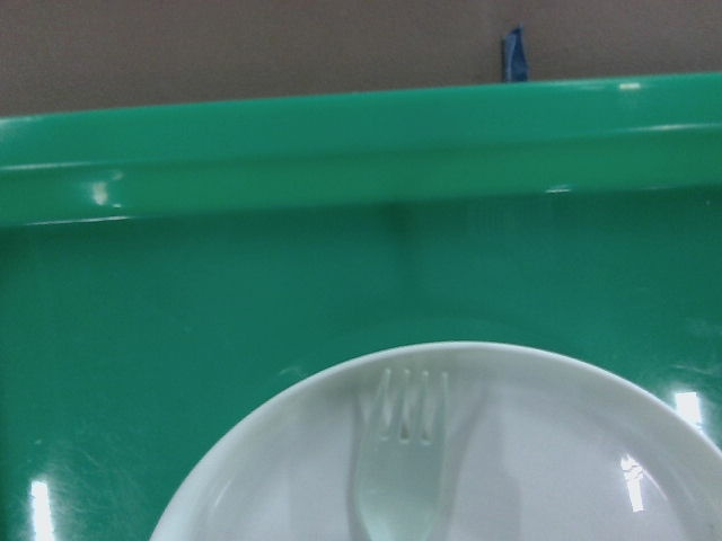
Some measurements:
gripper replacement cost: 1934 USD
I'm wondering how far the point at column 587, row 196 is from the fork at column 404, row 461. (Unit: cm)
around 9.5 cm
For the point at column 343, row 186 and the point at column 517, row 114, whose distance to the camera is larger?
the point at column 343, row 186
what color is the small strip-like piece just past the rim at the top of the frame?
Dark blue
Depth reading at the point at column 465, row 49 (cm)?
around 15.7 cm
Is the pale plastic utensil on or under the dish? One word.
On
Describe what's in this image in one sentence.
A pale translucent plastic fork lies on a round white plate inside a shiny green tray, with a brownish-grey surface and a small blue piece beyond the tray's rim.
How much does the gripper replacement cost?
The gripper replacement costs 1934 USD.
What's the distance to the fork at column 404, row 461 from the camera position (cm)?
around 15.3 cm
